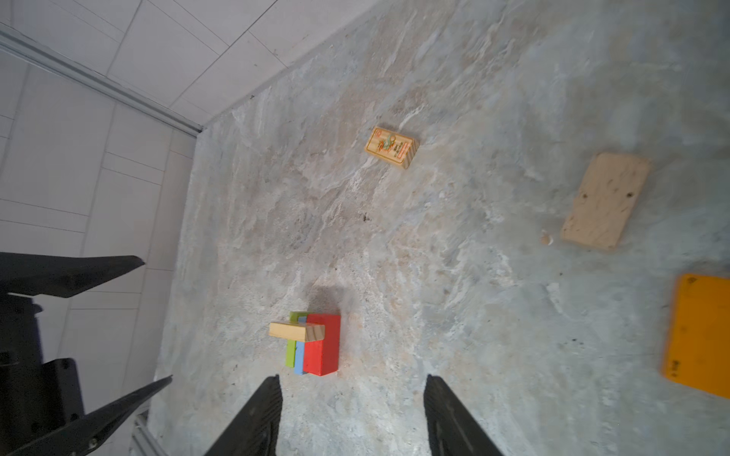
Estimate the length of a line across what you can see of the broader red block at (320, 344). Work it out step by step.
Actual span ≈ 3.8 cm
Edge pixels: (305, 344), (338, 345)
Span in pixels = √((338 - 305)² + (345 - 344)²) = 33 px
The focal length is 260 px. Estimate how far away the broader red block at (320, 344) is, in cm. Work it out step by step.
Distance = focal length · actual span / span in pixels = 260 · 3.8 / 33 = 29.9 cm
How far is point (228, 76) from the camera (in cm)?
55.1
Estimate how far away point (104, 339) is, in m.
0.608
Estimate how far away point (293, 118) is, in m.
0.437
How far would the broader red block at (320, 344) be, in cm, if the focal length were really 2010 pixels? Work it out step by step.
Distance = focal length · actual span / span in pixels = 2010 · 3.8 / 33 = 231.5 cm
